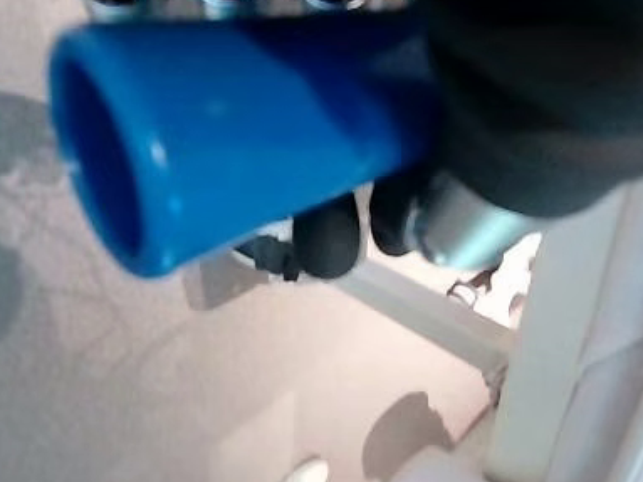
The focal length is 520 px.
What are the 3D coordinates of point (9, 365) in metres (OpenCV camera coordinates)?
(-0.360, 0.143, 0.586)

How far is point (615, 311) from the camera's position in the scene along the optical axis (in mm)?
248

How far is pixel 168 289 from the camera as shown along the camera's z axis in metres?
0.707

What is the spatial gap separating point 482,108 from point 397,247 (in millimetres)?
54

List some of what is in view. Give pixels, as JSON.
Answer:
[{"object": "blue handle", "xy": [229, 133]}]

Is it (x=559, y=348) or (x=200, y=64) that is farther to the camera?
(x=559, y=348)

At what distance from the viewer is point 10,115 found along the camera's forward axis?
1.676ft

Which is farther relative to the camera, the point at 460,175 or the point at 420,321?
the point at 420,321

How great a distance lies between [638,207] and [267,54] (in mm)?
201

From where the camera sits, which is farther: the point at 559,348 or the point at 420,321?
the point at 420,321

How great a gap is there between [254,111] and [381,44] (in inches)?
1.13

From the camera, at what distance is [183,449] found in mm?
835

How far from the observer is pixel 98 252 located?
2.034 feet

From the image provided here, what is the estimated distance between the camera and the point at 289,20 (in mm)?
90

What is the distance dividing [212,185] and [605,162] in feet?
0.170

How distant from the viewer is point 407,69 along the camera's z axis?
0.309ft

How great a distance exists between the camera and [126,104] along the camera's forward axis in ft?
0.233

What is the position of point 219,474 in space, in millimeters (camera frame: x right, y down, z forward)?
(-187, 425, 922)
